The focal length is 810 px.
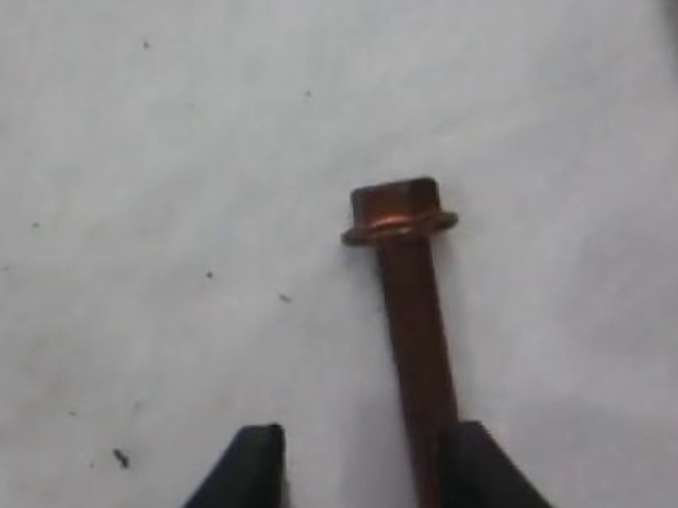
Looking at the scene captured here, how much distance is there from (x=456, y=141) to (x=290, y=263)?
0.034m

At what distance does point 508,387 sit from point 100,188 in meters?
0.078

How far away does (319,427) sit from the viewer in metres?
0.141

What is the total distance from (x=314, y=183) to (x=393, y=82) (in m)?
0.021

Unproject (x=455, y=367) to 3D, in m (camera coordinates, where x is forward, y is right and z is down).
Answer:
(0.138, 0.020, 0.019)

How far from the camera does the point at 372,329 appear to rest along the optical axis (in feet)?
0.453

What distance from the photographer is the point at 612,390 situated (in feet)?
0.448

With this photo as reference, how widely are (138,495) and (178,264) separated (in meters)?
0.042

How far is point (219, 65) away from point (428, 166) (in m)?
0.039

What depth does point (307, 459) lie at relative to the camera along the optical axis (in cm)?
14.2

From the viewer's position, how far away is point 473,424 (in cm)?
11.5

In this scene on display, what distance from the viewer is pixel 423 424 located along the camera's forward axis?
0.439 feet

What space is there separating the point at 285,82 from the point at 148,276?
1.60 inches

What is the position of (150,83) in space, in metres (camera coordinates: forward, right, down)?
(0.138, -0.032, -0.029)

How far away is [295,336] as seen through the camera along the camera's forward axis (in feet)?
0.457

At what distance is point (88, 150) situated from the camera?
0.461 feet

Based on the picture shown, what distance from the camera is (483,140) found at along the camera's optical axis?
133 millimetres

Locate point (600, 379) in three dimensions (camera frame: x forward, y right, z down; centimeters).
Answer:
(13.6, 4.4, 2.1)
